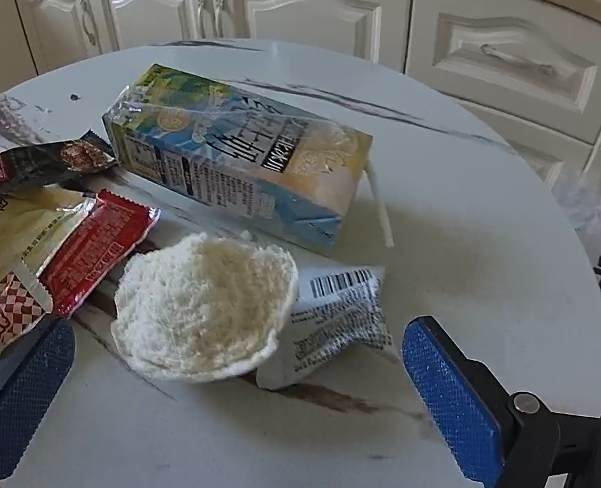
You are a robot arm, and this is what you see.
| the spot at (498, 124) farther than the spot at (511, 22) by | 14.8 cm |
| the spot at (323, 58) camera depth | 35.6 cm |
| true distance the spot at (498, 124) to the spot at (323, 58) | 48.9 cm |
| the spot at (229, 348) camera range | 13.1 cm |
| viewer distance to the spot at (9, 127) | 27.3 cm |
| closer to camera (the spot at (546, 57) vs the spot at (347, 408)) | the spot at (347, 408) |
